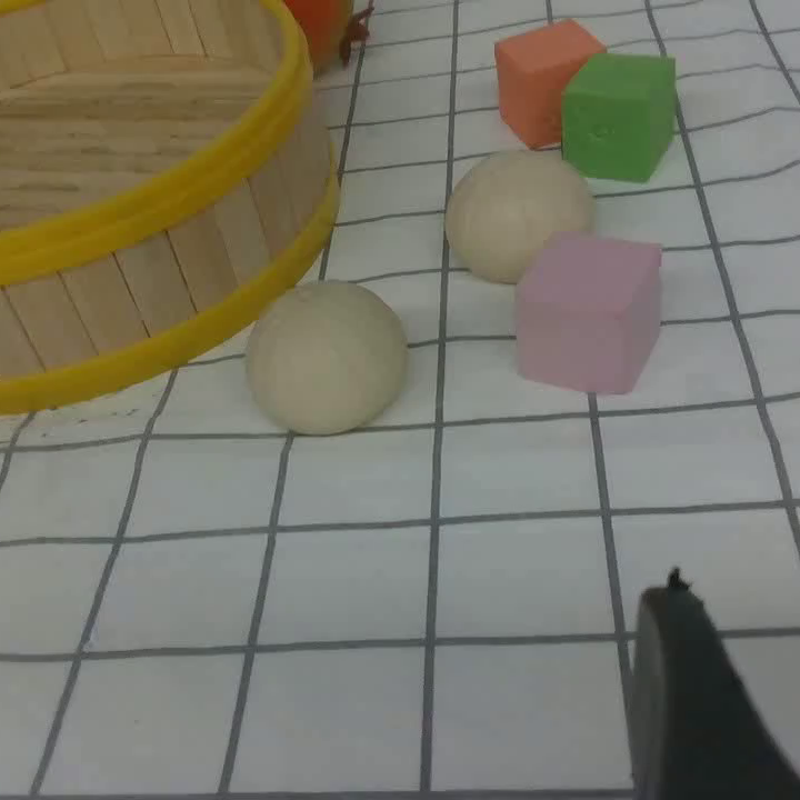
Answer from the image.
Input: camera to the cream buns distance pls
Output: Roughly 0.312 m.
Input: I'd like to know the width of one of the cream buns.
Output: Roughly 0.053 m.
